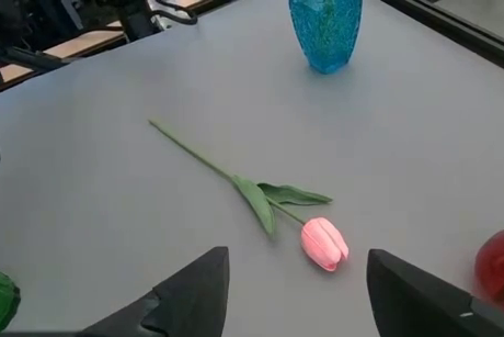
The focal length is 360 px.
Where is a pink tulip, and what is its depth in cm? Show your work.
Position in the image: (323, 243)
Endpoints: (305, 224), (341, 260)
Apparent span = sqrt((341 - 305)^2 + (260 - 224)^2) = 51 px
Physical span: about 4.5 cm
Depth = focal length * physical span / apparent span = 360 * 4.5 / 51 = 31.8 cm
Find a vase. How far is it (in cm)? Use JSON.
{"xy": [325, 18], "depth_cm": 40.3}
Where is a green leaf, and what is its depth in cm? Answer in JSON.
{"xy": [252, 193], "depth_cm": 36.0}
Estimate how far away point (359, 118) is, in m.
0.413
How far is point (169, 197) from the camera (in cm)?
39.5
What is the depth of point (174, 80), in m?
0.533
